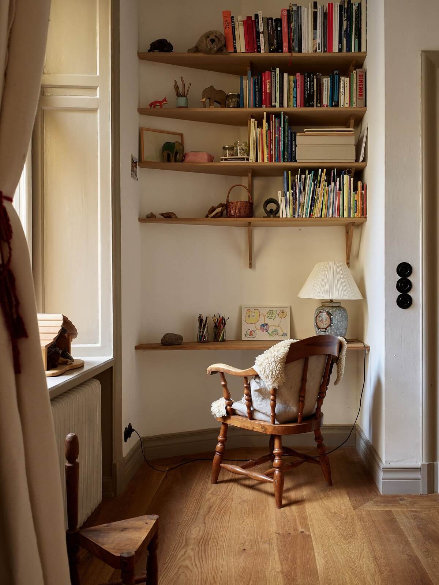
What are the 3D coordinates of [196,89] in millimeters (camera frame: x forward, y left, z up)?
(3172, 159, 1411)

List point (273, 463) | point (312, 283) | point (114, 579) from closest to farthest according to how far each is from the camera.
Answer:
1. point (114, 579)
2. point (273, 463)
3. point (312, 283)

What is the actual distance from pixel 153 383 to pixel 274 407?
1021 millimetres

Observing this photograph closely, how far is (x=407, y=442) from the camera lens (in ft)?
8.25

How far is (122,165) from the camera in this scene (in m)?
2.59

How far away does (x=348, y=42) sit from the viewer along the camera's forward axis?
2.98 meters

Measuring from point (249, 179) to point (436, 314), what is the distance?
1.46 m

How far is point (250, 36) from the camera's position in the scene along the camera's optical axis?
296 centimetres

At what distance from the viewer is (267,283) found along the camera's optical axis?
3.25 m

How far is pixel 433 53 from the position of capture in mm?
2508

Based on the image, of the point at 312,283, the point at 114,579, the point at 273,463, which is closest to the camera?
the point at 114,579

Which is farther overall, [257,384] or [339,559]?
[257,384]

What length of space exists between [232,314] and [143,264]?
2.34 feet

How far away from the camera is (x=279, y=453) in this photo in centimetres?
241

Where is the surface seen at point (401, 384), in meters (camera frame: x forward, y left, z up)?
(2.53, -1.01, -0.51)

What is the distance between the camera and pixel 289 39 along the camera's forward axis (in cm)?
297

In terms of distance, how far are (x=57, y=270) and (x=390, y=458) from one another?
2.07m

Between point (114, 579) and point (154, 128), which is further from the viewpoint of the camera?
point (154, 128)

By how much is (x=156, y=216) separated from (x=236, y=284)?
0.73 metres

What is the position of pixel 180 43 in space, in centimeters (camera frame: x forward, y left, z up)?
(313, 27, 171)

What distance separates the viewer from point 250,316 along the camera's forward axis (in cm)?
320

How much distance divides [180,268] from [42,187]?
1.10 m

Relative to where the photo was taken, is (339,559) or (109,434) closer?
(339,559)
